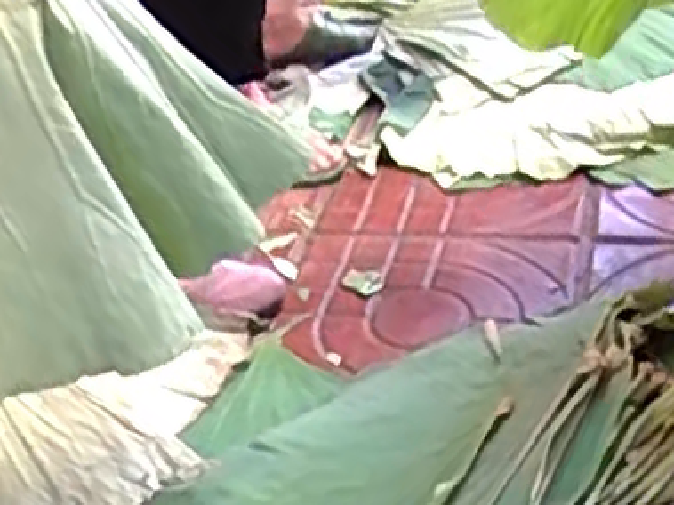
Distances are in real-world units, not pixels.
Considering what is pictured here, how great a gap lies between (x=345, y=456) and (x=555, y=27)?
0.46 metres

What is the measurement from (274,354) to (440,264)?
0.22 meters

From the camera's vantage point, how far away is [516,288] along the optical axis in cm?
120.2

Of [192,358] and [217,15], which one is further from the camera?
[217,15]

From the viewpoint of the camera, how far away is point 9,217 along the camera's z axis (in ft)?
2.37

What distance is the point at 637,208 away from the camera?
1.31m

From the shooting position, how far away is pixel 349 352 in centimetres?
114.3

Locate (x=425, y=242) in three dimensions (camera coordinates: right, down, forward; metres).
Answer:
(0.098, -0.011, 1.301)

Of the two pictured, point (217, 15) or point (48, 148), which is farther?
point (217, 15)

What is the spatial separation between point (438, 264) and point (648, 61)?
44.9 cm

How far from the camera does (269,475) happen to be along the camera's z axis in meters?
0.92

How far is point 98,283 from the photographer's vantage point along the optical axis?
29.06 inches

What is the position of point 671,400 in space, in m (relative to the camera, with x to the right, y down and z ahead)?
(0.214, 0.095, 0.747)

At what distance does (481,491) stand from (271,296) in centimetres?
53.8

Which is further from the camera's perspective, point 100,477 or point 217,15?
point 217,15

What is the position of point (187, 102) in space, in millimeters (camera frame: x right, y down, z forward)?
(-103, -105, 835)

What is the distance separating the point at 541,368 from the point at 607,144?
0.65 metres

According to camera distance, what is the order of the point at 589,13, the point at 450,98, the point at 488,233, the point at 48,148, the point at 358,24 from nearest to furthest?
the point at 48,148 → the point at 589,13 → the point at 488,233 → the point at 450,98 → the point at 358,24

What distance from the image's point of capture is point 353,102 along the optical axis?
5.231 ft

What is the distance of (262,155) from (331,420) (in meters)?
0.25

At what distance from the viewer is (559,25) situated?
1.10m

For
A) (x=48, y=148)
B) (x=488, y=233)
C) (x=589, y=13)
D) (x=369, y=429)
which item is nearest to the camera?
(x=48, y=148)

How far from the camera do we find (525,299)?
118.5 centimetres
